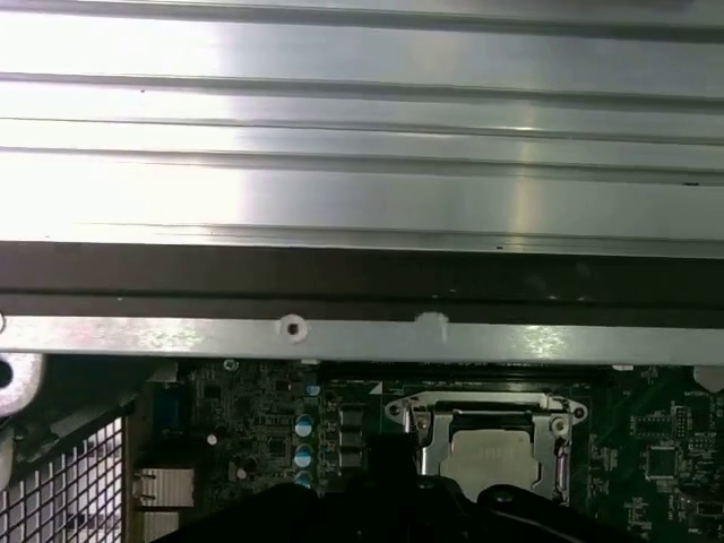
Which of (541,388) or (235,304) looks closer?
(235,304)

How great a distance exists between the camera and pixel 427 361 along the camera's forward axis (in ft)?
0.24

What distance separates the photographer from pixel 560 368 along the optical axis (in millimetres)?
223

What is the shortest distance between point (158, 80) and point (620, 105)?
0.25m

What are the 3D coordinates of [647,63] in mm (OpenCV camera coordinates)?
(159, -117, 245)

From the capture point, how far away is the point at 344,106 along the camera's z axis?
244 millimetres

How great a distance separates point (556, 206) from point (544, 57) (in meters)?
0.08

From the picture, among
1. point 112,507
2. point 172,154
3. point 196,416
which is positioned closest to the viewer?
point 112,507

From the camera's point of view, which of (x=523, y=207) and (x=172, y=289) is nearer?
(x=172, y=289)

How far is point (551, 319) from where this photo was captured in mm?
75

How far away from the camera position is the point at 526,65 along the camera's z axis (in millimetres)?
244

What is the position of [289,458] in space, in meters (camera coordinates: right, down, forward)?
(-0.035, 0.091, 0.223)

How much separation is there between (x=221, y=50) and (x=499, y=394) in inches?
9.15

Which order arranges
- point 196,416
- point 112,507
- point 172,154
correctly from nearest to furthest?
point 112,507
point 196,416
point 172,154

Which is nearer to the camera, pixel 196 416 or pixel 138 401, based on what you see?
pixel 138 401

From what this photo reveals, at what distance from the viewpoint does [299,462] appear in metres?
0.21

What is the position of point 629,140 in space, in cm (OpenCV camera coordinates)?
(15.1, -7.6, 24.9)

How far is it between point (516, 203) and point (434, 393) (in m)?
0.11

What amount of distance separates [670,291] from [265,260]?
67 millimetres

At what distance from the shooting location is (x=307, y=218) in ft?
0.80

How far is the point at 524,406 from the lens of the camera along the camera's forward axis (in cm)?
22.3

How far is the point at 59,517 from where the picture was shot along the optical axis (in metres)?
0.14
